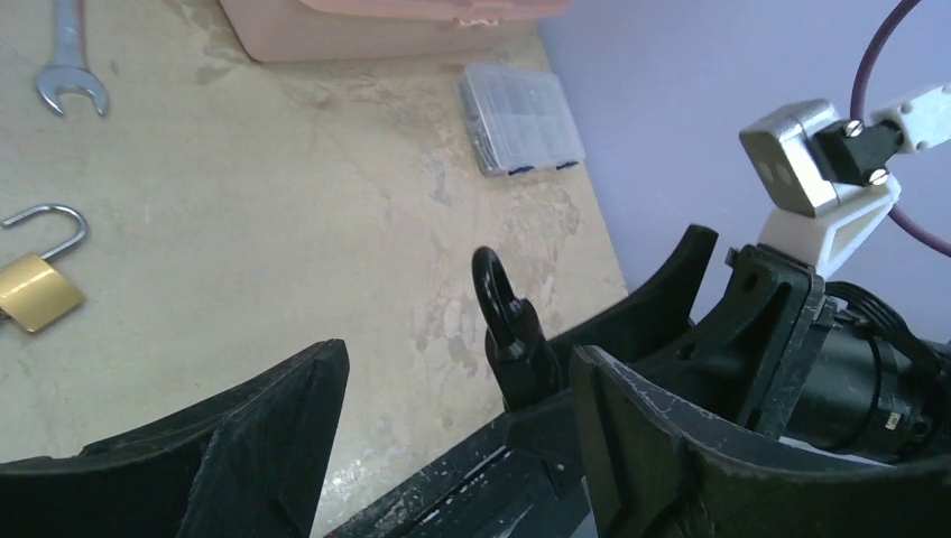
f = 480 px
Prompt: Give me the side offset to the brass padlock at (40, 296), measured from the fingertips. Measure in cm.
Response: Should be 24.1 cm left.

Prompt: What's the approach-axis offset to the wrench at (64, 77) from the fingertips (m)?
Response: I'd say 0.220 m.

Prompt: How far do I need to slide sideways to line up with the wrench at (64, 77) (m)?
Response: Just about 0.262 m left.

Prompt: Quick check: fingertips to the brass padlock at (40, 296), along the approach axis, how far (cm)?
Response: Around 8.9 cm forward.

